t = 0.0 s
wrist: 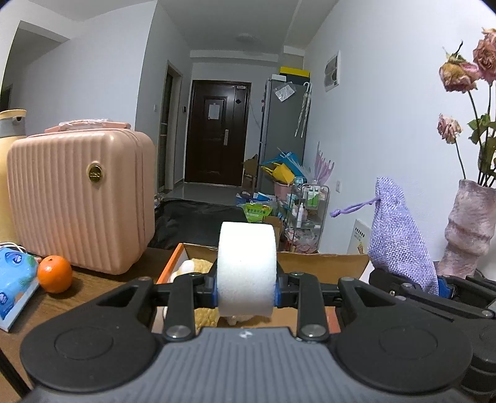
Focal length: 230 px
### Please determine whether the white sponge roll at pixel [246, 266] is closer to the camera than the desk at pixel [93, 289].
Yep

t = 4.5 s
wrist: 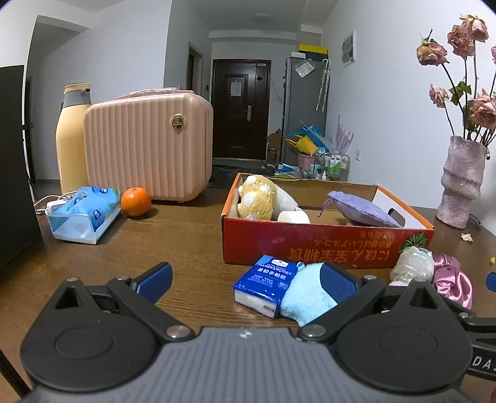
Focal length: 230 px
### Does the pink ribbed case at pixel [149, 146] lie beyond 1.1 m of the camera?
Nope

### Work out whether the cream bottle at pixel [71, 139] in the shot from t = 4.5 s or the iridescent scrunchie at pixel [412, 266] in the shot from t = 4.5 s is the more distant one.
cream bottle

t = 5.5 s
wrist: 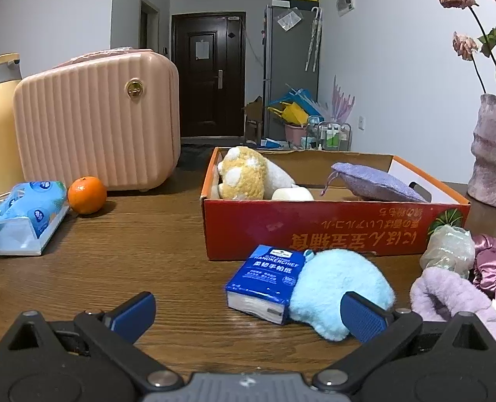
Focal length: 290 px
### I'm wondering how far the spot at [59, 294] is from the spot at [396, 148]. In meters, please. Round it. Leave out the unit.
1.51

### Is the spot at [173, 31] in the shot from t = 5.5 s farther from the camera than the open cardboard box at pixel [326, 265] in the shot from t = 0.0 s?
Yep

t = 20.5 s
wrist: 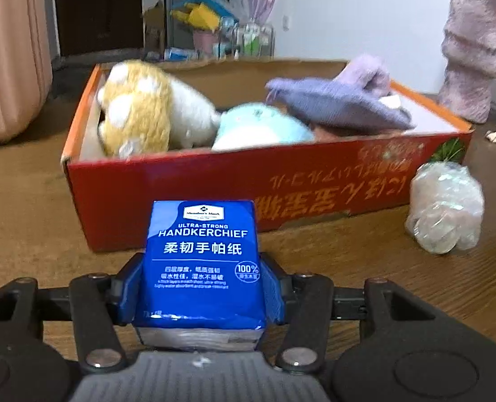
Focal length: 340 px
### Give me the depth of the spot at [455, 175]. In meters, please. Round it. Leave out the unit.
0.22

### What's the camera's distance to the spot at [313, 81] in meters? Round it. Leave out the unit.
0.30

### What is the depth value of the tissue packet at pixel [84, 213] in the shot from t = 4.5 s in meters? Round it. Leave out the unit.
0.30

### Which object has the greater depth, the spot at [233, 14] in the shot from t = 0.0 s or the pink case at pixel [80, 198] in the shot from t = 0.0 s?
spot at [233, 14] in the shot from t = 0.0 s

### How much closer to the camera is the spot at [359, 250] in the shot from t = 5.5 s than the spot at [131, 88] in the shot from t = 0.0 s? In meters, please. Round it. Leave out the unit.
1.82

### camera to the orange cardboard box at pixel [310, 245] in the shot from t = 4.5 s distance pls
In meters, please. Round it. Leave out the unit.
0.29

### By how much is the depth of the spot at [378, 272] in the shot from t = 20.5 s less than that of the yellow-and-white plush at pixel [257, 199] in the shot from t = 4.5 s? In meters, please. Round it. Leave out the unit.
0.14

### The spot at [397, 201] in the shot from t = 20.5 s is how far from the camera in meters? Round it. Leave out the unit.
0.27

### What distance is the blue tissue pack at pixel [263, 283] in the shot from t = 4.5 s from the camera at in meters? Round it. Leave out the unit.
0.24

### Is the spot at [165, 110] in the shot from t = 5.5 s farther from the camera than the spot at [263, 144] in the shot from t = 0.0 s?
Nope

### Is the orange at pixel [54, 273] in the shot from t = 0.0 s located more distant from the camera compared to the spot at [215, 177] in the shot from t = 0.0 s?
Nope

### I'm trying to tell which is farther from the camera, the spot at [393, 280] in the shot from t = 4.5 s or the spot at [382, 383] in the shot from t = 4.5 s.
spot at [393, 280] in the shot from t = 4.5 s

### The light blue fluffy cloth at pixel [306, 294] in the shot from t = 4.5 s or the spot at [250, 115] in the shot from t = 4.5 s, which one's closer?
light blue fluffy cloth at pixel [306, 294] in the shot from t = 4.5 s

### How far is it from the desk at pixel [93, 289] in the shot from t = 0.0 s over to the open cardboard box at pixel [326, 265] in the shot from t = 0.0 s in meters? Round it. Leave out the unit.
0.38

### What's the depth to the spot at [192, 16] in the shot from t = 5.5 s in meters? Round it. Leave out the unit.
3.95

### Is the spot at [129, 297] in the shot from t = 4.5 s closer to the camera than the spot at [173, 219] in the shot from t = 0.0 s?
Yep

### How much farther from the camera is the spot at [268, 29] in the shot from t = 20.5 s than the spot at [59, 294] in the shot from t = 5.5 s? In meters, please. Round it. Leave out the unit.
1.57

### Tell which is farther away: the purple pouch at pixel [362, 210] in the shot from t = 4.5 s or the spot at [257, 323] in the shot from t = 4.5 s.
purple pouch at pixel [362, 210] in the shot from t = 4.5 s

